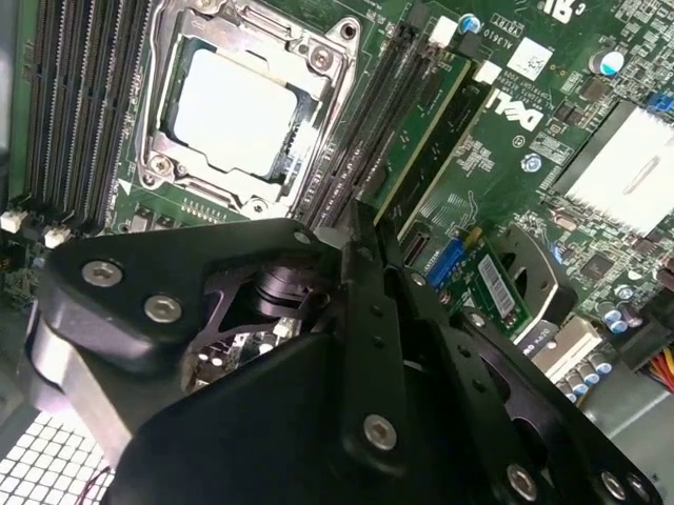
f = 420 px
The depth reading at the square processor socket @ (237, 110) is 16.6 cm.
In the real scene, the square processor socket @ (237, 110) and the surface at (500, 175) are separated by 11.5 cm, point to point.
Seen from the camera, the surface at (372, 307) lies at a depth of 9.4 cm.
